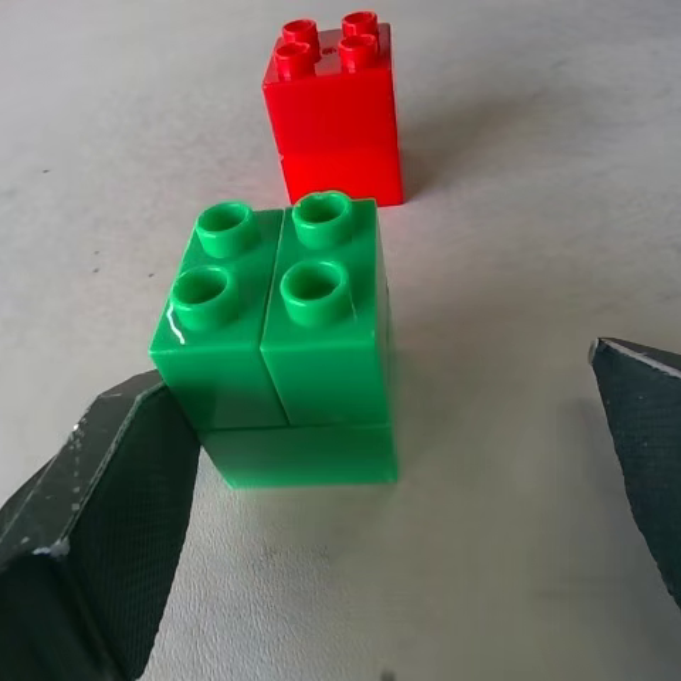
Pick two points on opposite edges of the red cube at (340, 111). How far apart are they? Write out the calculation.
True span ≈ 2.9 cm
Opposite edges: (270, 118), (395, 107)
Span in pixels = √((395 - 270)² + (118 - 107)²) = 125 px
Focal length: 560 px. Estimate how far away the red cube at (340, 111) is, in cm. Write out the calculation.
Depth = focal length × true span / span in pixels = 560 × 2.9 / 125 = 13.0 cm
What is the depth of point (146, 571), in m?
0.071
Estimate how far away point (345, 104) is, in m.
0.130
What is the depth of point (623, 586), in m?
0.078
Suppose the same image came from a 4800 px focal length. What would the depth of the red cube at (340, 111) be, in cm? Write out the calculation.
Depth = focal length × true span / span in pixels = 4800 × 2.9 / 125 = 111.4 cm
